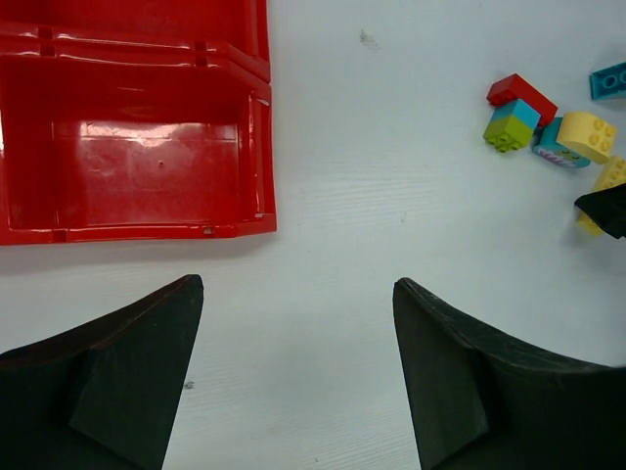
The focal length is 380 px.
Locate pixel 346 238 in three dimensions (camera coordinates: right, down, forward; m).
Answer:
(0.035, -0.002, 0.362)

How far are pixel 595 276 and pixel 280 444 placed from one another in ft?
1.337

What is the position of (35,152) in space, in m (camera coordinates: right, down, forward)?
(-0.187, -0.061, 0.258)

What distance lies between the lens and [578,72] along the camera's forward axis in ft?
1.425

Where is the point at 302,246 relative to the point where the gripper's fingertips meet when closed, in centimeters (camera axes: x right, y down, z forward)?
(0.0, -1.2, 20.1)

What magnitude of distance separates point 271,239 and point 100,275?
0.467 ft

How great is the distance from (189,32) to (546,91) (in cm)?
38.0

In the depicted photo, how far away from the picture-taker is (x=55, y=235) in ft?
0.743

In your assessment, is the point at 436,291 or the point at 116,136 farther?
the point at 436,291

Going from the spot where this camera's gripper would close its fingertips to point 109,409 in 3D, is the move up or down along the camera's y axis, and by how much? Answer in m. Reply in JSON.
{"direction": "down", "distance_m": 0.020}

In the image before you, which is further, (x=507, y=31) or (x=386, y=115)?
(x=507, y=31)

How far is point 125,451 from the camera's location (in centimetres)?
9.0

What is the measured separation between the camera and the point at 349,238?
0.363 metres

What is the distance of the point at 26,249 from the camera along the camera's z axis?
29.1 centimetres

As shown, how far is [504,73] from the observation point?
15.99 inches

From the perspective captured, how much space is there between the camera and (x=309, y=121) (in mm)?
349

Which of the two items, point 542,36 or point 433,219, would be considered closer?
point 433,219

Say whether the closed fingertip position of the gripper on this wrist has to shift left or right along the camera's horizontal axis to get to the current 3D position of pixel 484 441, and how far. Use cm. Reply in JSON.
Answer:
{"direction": "right", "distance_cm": 3.9}

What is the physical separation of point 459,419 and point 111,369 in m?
0.077

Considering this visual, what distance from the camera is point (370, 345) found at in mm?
372

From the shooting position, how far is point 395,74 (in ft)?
1.216

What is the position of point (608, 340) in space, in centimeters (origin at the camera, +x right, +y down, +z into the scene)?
(36.4, 12.0, 45.9)

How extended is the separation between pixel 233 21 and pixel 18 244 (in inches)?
9.43

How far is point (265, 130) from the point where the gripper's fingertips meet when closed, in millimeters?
188

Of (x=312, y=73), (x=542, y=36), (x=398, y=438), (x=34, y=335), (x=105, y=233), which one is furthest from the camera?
(x=542, y=36)

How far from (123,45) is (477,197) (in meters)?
0.345

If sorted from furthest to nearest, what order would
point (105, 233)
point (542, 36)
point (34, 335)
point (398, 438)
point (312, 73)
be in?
1. point (542, 36)
2. point (398, 438)
3. point (312, 73)
4. point (34, 335)
5. point (105, 233)
